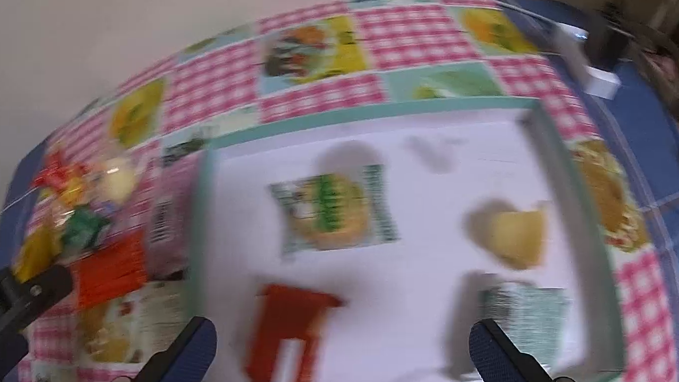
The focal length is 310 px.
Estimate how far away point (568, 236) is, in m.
0.187
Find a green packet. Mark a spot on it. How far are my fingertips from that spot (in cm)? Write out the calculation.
Where the fingertips would meet: at (342, 314), depth: about 12.9 cm
Green packet: at (330, 210), depth: about 20.0 cm
Ahead = object depth - fingertip depth = 20.0 - 12.9 = 7.1 cm
Right of the fingertips: about -0.7 cm
Down from the fingertips: about -4.9 cm
Distance = sqrt(ahead^2 + right^2 + down^2) = sqrt(7.1^2 + (-0.7)^2 + (-4.9)^2) = 8.7 cm
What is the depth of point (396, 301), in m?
0.193
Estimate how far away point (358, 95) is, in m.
0.269
